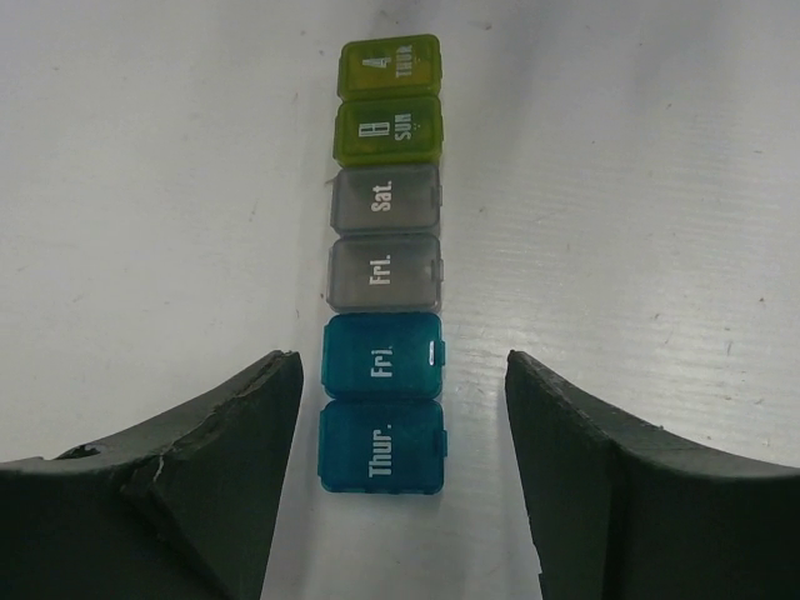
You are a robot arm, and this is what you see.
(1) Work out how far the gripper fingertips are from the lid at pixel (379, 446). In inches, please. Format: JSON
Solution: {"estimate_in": 1.1}
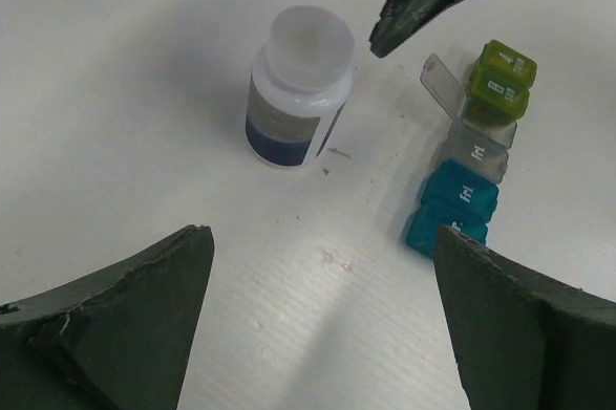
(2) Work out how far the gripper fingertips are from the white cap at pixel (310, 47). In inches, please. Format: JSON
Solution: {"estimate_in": 3.3}
